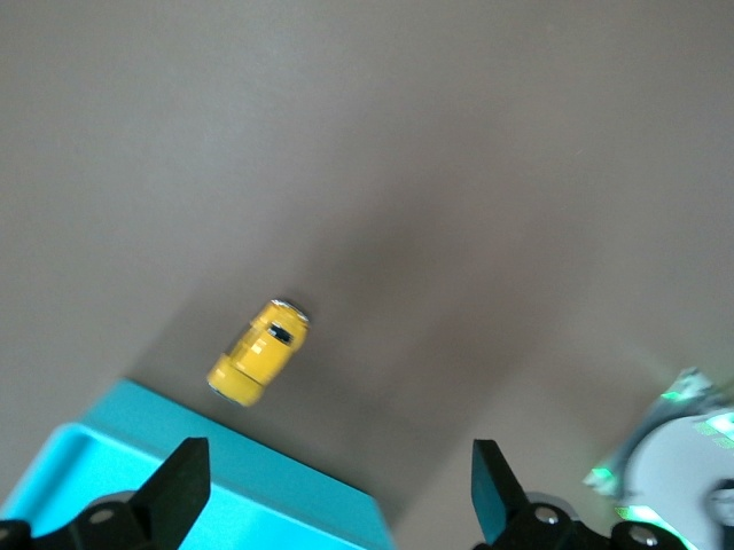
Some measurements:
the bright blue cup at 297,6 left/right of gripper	not in frame
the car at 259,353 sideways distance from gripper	left 0.084 m
